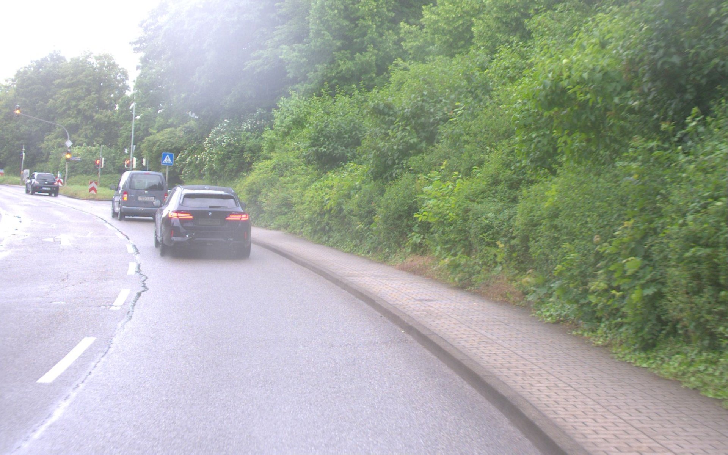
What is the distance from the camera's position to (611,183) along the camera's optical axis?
13.4m

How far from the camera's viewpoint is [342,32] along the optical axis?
49564 mm

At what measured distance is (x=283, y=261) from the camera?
2640 centimetres

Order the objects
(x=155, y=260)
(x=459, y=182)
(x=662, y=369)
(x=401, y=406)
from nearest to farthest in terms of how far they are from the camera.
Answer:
(x=401, y=406) → (x=662, y=369) → (x=459, y=182) → (x=155, y=260)

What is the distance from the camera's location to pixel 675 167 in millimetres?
11920

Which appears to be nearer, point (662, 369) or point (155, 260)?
point (662, 369)

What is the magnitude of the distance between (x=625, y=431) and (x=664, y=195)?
4.17m

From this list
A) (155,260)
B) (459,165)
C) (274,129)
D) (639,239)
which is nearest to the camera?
(639,239)

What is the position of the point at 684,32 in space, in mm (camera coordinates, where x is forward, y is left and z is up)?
(11612, -2883, 1693)

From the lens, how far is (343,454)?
798cm

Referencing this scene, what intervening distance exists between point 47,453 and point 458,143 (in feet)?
56.0

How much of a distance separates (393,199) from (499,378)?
629 inches

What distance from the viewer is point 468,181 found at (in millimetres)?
21758

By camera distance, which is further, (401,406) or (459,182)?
(459,182)

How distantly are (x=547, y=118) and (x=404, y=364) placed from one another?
7.46m

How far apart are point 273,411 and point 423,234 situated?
15833mm

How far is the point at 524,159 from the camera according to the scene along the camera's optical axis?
20800mm

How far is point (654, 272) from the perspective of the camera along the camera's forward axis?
11463 millimetres

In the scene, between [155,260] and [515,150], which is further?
[155,260]

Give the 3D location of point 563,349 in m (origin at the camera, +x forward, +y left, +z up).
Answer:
(12.56, -1.95, -1.21)

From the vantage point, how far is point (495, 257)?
755 inches

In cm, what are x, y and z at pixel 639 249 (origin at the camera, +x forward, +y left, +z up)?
(1180, -253, -24)

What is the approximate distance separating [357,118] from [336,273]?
12242 mm
